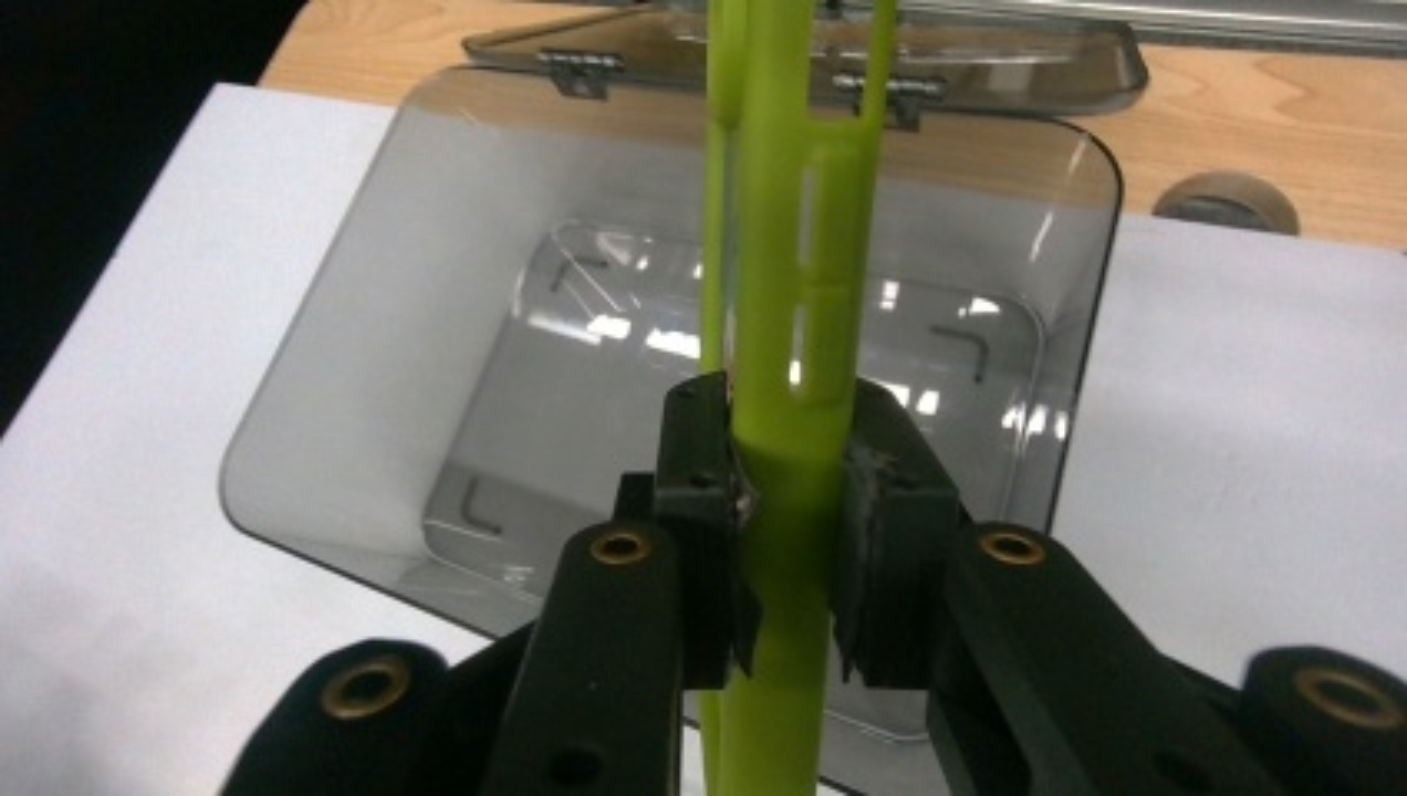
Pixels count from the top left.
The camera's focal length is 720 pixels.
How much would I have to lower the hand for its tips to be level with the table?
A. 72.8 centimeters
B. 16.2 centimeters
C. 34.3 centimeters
B
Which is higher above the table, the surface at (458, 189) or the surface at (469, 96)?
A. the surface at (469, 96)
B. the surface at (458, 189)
A
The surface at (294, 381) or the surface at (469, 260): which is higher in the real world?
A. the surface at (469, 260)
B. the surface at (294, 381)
B
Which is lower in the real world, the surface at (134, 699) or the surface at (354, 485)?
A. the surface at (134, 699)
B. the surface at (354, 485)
A
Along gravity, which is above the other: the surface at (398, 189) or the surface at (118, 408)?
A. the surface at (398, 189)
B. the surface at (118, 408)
A
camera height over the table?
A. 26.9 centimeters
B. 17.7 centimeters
A
